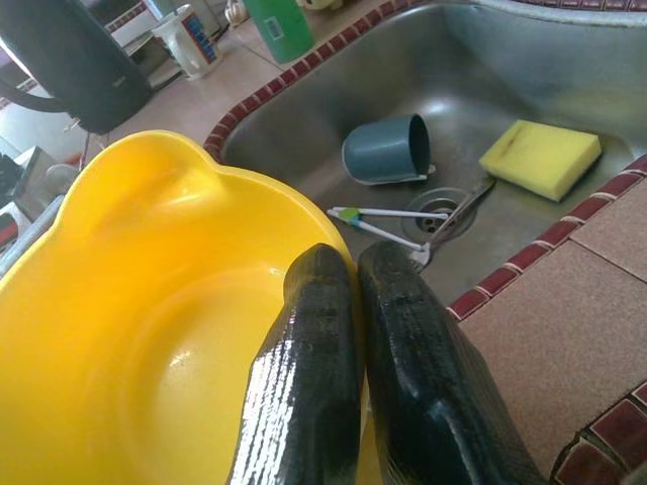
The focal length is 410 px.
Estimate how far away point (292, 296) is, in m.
0.075
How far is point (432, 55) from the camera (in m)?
0.507
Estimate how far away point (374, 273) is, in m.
0.083
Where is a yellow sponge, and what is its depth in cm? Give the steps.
Position in the image: (538, 157)
Edges: (501, 137), (583, 171)
Apparent size = √((583 − 501)² + (171 − 137)²) = 89 px
Real size ≈ 9.2 cm
Depth = focal length × real size ÷ apparent size = 410 × 9.2 ÷ 89 = 42.4 cm
